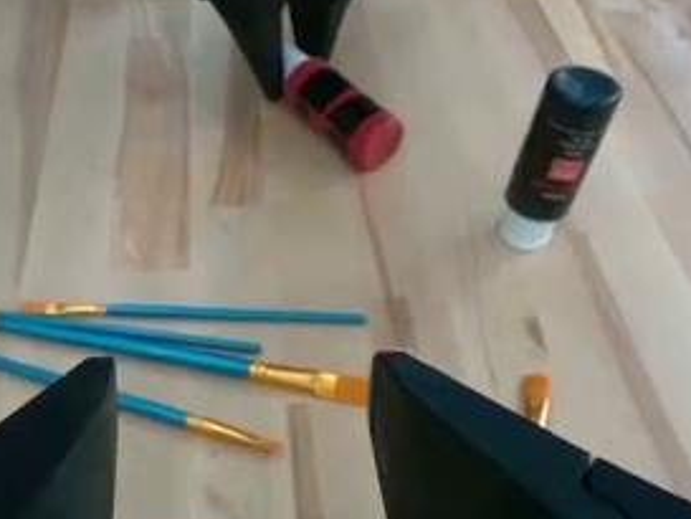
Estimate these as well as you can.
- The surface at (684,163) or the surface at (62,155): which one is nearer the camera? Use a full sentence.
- Of the surface at (684,163) and the surface at (62,155), nearest the camera position is the surface at (62,155).
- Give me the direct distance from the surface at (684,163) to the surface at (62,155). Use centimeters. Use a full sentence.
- The surface at (684,163) and the surface at (62,155) are 37.6 cm apart.
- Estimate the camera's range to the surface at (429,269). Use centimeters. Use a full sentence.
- Relative to the camera, the surface at (429,269) sits at a depth of 45.3 cm.
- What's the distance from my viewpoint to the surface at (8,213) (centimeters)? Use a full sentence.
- The surface at (8,213) sits 43.0 cm from the camera.
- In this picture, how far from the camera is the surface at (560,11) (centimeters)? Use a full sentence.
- From where the picture was taken, the surface at (560,11) is about 65.0 cm away.
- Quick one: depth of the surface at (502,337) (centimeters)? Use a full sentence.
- Measured from the camera, the surface at (502,337) is 43.0 cm away.
